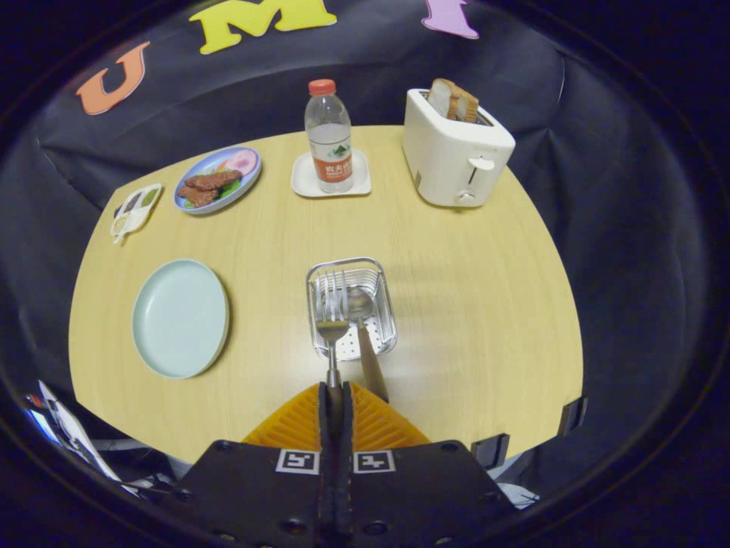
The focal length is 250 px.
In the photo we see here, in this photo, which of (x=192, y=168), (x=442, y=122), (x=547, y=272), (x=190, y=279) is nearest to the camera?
(x=442, y=122)

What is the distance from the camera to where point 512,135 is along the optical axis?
551 mm

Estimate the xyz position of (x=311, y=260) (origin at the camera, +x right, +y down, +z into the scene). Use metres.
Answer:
(-0.077, -0.022, 0.349)

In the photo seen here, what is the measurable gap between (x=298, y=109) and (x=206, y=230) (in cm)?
45.9

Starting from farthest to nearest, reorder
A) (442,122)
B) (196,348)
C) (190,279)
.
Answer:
1. (190,279)
2. (196,348)
3. (442,122)

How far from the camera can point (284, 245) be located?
1.184 ft

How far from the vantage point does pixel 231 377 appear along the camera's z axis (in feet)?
0.875

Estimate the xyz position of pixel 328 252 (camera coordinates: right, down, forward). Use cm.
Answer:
(-5.4, -3.7, 35.6)

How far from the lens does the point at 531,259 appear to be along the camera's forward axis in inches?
14.04

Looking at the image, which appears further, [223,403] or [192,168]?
[192,168]

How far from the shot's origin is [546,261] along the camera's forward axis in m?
0.356

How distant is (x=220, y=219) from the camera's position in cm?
38.5

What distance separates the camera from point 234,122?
1.591 feet

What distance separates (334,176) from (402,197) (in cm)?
12.5

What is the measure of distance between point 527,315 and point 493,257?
0.393ft

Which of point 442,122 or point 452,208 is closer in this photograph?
point 442,122

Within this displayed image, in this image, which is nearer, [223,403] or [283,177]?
[223,403]

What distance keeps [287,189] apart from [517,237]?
0.432m

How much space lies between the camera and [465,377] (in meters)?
0.276

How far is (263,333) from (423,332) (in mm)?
211

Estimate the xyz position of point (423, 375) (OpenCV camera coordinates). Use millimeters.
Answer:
(77, 145, 278)

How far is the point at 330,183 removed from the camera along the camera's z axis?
36.9 centimetres

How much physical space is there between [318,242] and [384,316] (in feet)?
0.526
